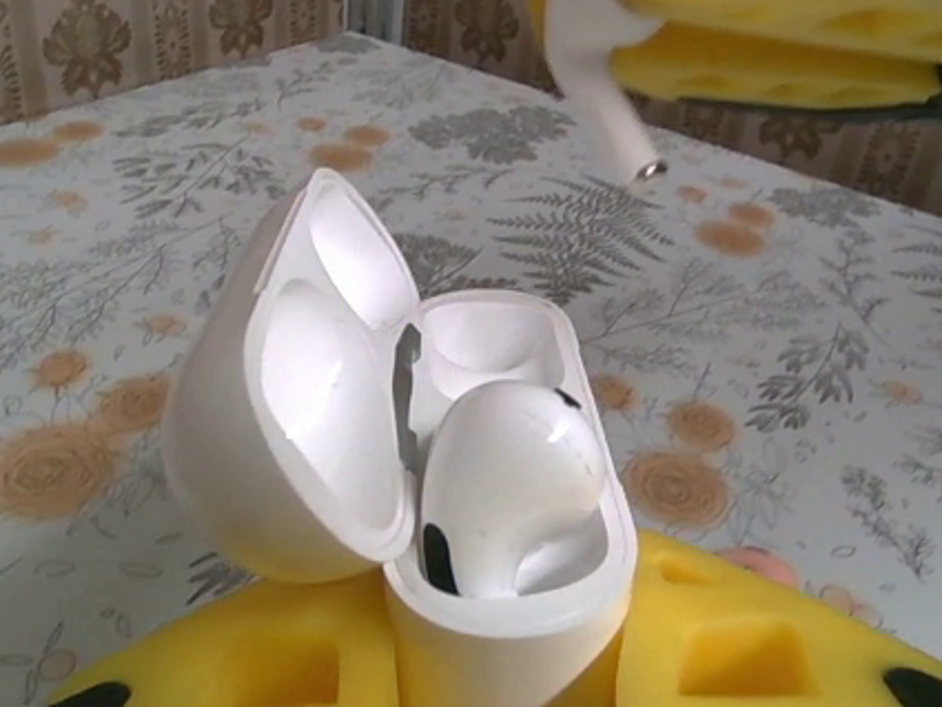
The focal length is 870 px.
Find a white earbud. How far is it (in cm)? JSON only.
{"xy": [513, 482], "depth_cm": 6.8}
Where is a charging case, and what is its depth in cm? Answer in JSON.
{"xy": [291, 459], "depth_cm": 5.8}
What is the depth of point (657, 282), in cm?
44.8
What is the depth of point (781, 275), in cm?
46.7
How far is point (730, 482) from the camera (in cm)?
32.6
